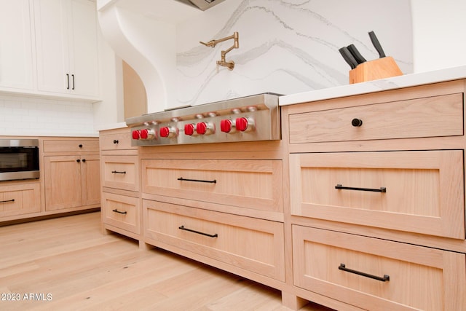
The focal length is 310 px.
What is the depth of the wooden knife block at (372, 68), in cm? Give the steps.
Edges: (349, 74), (398, 65)
Actual size ≈ 18.3 cm
Size in pixels = √((398 − 349)² + (74 − 65)²) = 50 px
Depth = focal length × actual size / size in pixels = 310 × 18.3 / 50 = 113.5 cm
